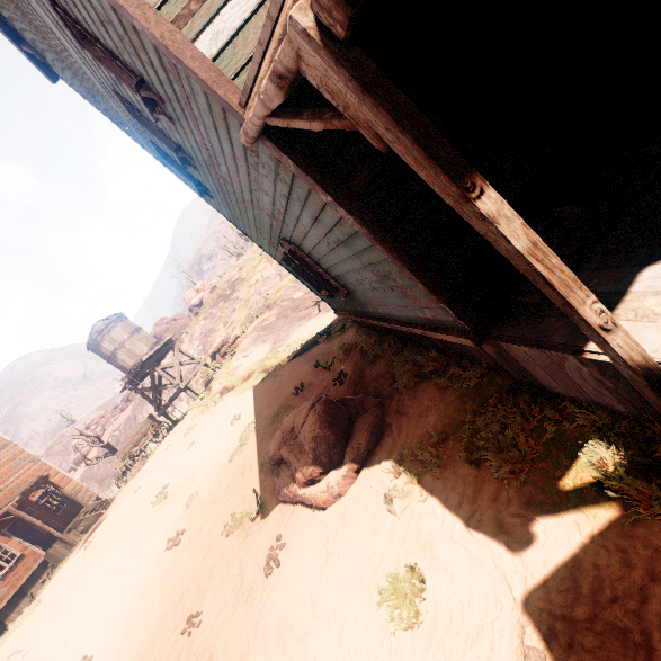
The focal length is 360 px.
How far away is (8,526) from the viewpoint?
17861mm

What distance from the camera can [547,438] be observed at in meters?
3.52

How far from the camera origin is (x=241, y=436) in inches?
461

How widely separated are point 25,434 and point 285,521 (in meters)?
84.0

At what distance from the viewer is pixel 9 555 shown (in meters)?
17.2

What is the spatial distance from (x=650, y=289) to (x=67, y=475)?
94.0ft

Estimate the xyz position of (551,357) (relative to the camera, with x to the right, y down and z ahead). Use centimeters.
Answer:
(188, 23, 306)

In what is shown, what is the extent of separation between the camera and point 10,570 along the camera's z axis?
1663 centimetres

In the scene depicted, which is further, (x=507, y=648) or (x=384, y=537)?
(x=384, y=537)

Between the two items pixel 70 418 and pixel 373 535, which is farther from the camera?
pixel 70 418

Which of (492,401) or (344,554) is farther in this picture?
(344,554)

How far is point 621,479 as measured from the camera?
2.67 meters

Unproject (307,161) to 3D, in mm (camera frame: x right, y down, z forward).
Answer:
(-211, -1576, 3406)

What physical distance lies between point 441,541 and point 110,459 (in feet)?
163

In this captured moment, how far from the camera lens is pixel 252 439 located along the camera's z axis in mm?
11136

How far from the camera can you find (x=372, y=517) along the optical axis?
499 centimetres

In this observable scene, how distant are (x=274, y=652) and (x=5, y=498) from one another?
22190mm

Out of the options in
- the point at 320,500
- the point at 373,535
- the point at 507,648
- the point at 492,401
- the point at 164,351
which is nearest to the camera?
the point at 507,648

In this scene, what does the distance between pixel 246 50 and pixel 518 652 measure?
5.27 m

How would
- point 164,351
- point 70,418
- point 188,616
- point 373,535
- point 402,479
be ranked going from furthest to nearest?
1. point 70,418
2. point 164,351
3. point 188,616
4. point 402,479
5. point 373,535

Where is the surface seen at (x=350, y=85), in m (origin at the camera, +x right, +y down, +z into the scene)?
(0.09, -1.11, 1.66)

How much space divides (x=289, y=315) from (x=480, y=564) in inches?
733

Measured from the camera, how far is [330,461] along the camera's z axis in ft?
20.9
